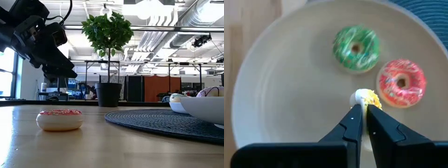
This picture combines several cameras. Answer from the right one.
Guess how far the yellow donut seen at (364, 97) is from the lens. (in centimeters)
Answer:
11.1 centimeters
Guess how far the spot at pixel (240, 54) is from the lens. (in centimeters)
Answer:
17.6 centimeters
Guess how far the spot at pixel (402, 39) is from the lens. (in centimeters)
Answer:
15.7 centimeters
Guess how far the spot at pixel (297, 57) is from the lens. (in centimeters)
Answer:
15.9 centimeters
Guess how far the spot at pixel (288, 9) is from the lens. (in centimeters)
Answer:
18.6 centimeters
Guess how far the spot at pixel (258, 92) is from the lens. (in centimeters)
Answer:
14.6 centimeters
